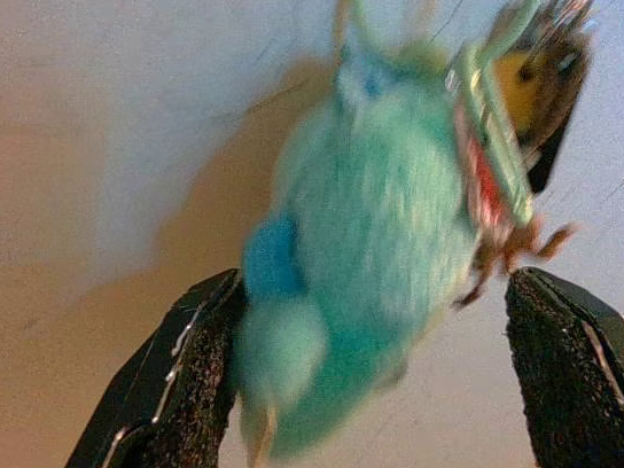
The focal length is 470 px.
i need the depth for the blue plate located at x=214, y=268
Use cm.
not visible
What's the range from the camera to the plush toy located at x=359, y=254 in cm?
roughly 8.5 centimeters
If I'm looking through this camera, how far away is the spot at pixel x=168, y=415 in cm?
roughly 7.0 centimeters
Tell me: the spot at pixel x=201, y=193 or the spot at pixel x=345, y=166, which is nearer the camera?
the spot at pixel x=345, y=166
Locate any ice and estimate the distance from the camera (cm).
not found
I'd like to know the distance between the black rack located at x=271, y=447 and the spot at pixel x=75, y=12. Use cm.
not in this picture
